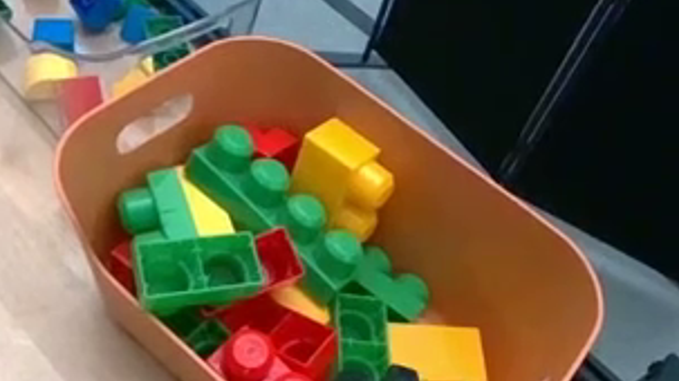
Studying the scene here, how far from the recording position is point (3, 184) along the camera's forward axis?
490mm

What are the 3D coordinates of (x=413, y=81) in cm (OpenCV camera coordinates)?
(18.7, -27.4, 191.4)

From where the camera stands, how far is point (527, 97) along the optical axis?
162.0cm

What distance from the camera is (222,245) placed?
15.46 inches

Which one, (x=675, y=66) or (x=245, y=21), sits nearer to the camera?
(x=245, y=21)

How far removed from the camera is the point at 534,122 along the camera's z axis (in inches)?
63.76

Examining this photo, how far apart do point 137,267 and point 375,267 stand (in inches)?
6.27

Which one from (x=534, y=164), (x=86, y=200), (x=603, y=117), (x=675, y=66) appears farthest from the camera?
(x=534, y=164)

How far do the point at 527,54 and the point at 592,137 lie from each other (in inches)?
8.73

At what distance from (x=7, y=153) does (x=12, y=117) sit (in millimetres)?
35

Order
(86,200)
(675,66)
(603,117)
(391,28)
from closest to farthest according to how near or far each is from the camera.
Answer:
(86,200) < (675,66) < (603,117) < (391,28)

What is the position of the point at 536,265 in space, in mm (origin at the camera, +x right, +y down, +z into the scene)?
(112, 44, 416)

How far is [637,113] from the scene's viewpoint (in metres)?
1.480

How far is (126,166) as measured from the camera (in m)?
0.434

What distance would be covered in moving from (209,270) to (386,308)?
117mm

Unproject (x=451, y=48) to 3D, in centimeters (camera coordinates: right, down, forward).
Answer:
(26.0, -33.0, 176.1)

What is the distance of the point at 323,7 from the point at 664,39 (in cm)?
100.9

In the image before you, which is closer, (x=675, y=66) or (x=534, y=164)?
(x=675, y=66)

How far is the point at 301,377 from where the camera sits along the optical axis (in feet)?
1.213

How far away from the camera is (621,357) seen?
155.5cm

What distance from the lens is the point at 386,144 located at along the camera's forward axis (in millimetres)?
449

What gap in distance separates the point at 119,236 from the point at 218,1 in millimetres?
248

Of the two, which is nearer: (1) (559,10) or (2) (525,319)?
(2) (525,319)
